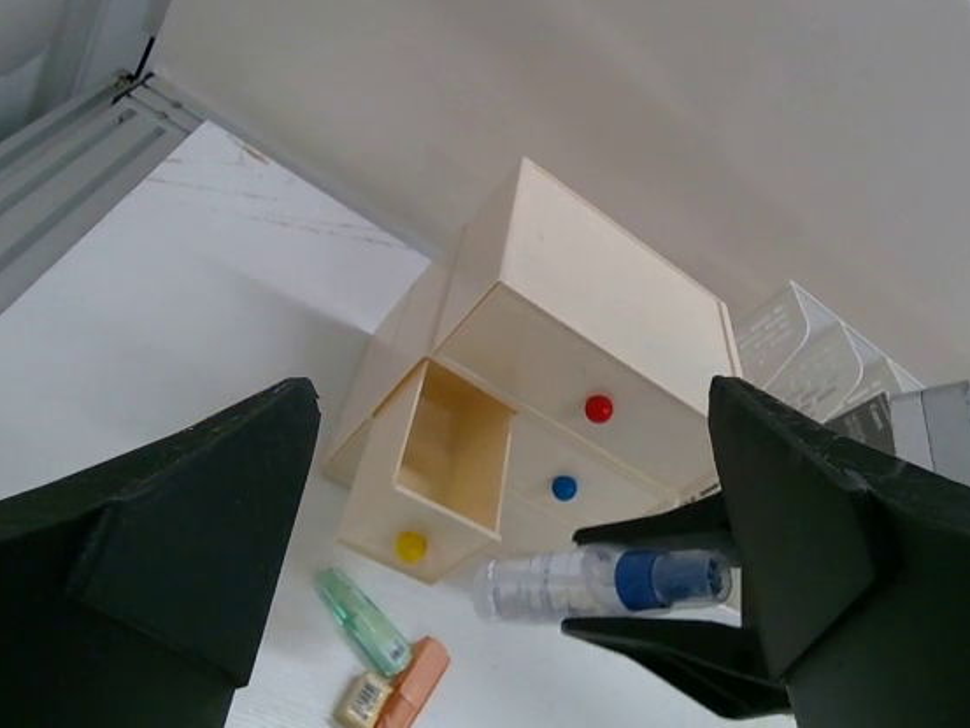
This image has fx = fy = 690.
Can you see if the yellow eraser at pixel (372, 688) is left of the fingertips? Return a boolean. True
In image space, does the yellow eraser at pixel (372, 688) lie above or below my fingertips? Below
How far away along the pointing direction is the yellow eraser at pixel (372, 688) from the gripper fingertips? 0.010 m
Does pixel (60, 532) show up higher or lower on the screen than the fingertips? Lower
